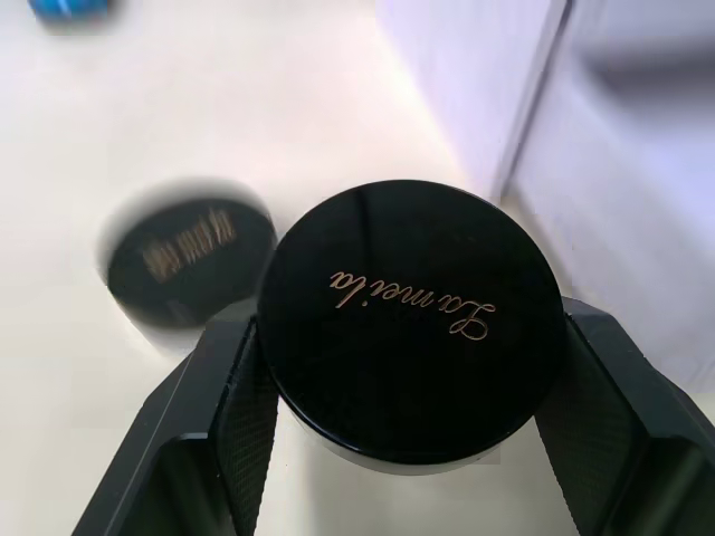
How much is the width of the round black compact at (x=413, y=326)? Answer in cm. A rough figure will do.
5 cm.
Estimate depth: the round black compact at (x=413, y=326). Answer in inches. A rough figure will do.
3 in.
